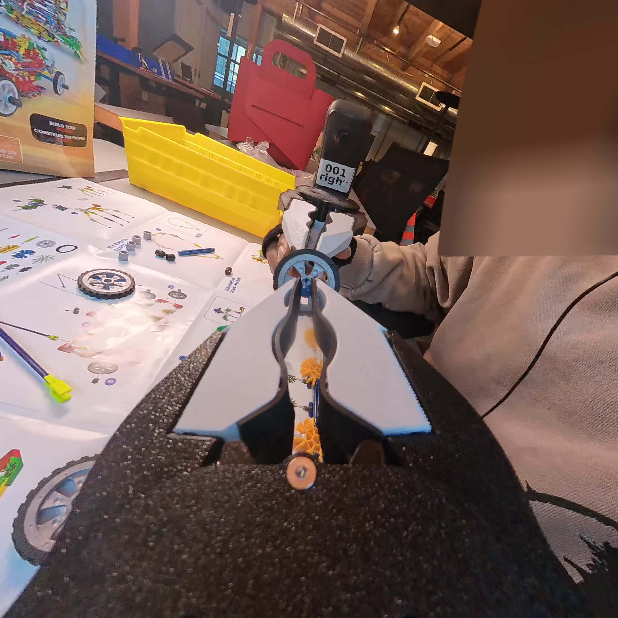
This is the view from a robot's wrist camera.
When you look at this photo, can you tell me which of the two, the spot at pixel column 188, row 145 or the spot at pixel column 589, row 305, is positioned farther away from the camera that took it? That's the spot at pixel column 188, row 145.
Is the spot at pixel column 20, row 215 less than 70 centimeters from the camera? yep
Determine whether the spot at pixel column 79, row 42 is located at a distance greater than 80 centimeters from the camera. nope
